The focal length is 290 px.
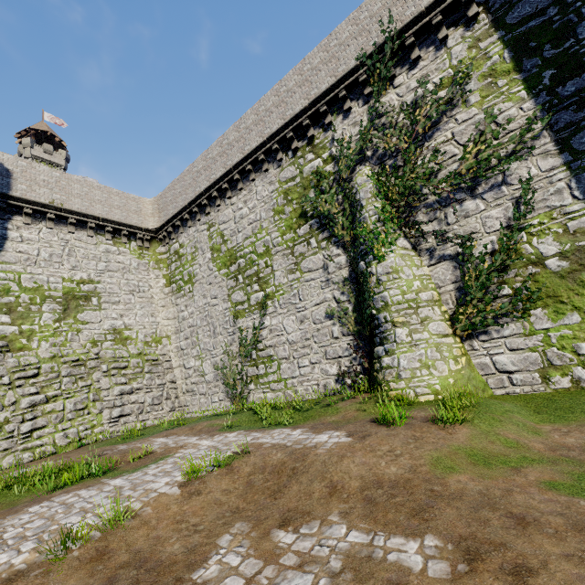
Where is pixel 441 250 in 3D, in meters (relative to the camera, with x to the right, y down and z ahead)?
(5.30, -1.48, 10.44)

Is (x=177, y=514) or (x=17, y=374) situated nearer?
(x=177, y=514)

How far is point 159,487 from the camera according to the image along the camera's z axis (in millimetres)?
6492

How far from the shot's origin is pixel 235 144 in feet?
55.0

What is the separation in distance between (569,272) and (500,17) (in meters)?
8.86

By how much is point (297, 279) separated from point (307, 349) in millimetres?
3359

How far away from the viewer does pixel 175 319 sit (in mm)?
19906

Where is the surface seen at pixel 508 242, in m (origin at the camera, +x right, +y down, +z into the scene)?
(6.73, -1.55, 9.10)

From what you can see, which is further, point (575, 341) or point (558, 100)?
point (558, 100)

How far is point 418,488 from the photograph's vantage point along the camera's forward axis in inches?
189

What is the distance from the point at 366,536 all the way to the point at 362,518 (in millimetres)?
383

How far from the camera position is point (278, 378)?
14.4m

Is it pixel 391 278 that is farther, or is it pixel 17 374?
pixel 17 374

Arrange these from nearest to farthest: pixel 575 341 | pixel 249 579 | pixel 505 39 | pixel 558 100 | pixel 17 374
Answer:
pixel 249 579 → pixel 575 341 → pixel 558 100 → pixel 505 39 → pixel 17 374

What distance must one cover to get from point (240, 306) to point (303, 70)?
12.2 meters

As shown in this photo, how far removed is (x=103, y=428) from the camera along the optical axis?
583 inches

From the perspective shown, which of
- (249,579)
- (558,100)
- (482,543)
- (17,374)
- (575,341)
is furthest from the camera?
(17,374)

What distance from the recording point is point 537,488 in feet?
14.8

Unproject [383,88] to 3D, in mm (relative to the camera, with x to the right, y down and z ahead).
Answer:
(3746, -8414, 12047)

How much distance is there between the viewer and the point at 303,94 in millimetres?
14055

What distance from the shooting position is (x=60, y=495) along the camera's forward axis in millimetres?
7453

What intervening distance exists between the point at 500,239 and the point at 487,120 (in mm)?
3993

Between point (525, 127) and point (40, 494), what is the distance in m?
17.7
